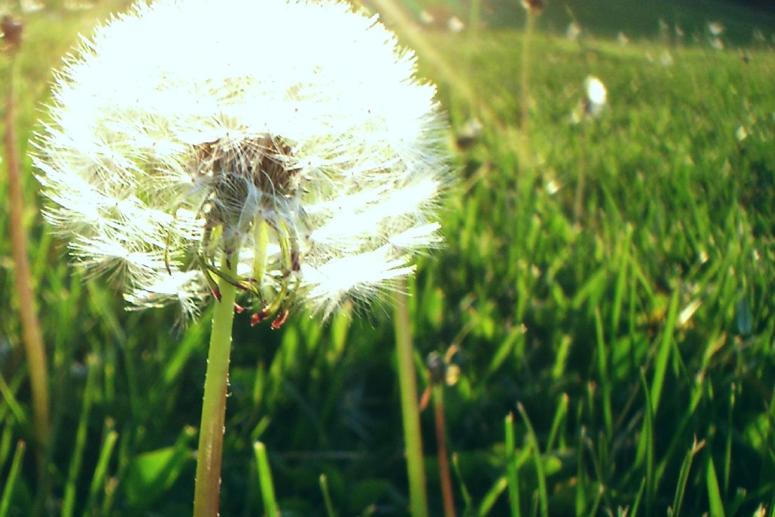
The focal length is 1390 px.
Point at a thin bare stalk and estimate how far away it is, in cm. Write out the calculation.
Position in the image: (22, 255)
Endpoints: (1, 25), (43, 462)
Span in the image = sqrt((43 - 1)**2 + (462 - 25)**2) = 439 px
Physical span ~ 10.2 cm
Distance = focal length * physical span / span in the image = 1390 * 10.2 / 439 = 32.3 cm
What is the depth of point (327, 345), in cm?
40.8
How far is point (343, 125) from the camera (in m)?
0.222
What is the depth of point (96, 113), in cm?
22.5
